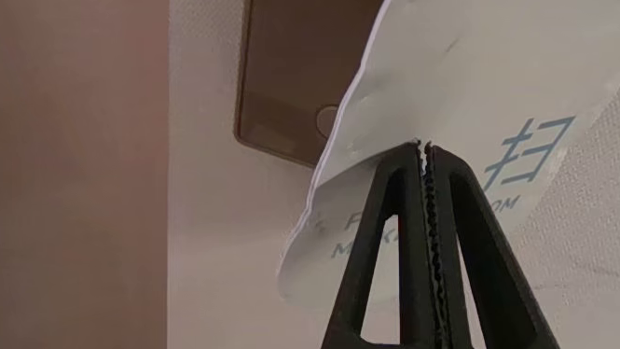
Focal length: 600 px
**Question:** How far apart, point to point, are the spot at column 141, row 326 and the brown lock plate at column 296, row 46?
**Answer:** About 439 mm.

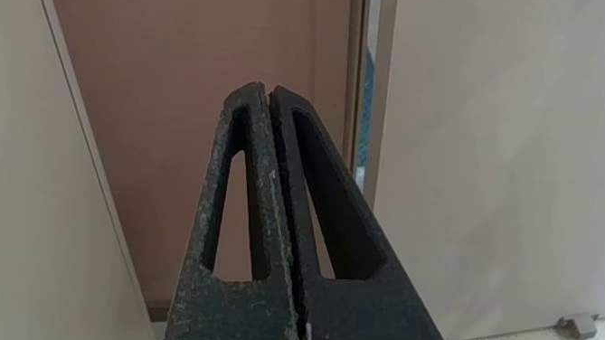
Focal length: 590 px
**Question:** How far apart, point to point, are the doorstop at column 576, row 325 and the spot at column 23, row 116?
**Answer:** About 843 mm.

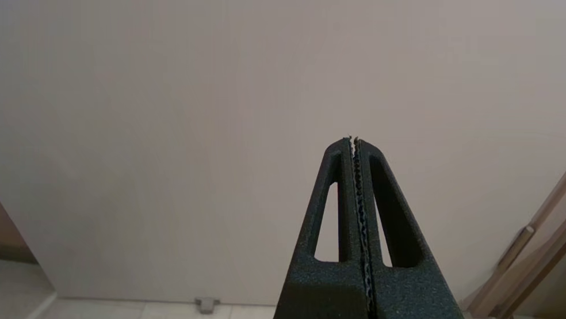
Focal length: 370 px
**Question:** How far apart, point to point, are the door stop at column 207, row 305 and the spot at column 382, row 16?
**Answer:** About 717 mm.

